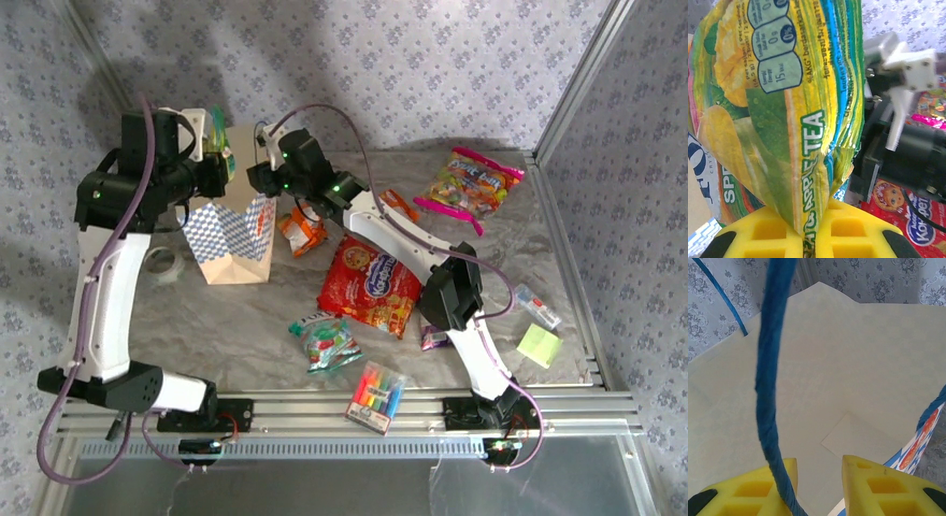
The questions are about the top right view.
[request] How much distance separates the camera from pixel [890, 38]?
[reply] ~14.8 centimetres.
[request] Ranking pixel [890, 159] and the green-yellow snack packet @ [786, 108] by distance from the camera, which comes out farther?
[reply] Pixel [890, 159].
[request] Check: pixel [767, 161] nearer than 3 centimetres to camera? Return a boolean.
[reply] False
[request] From where this photo was taken, how far away is pixel [733, 44]?
[reply] ~6.2 centimetres.
